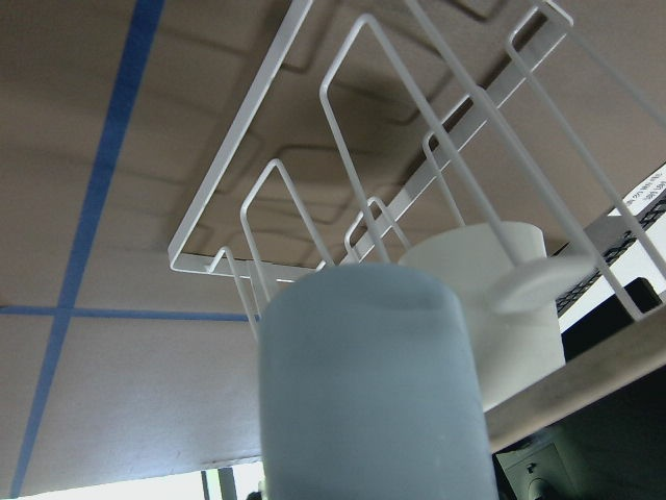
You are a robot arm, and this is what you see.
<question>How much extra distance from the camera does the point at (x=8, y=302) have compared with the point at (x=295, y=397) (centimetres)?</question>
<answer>18.0 cm</answer>
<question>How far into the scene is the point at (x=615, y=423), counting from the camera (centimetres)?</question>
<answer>51.6 cm</answer>
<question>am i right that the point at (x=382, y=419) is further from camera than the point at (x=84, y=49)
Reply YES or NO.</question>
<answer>NO</answer>
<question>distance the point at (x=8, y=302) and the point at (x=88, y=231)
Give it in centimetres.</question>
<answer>8.2 cm</answer>
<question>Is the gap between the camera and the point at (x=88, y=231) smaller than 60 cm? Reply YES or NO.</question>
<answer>YES</answer>
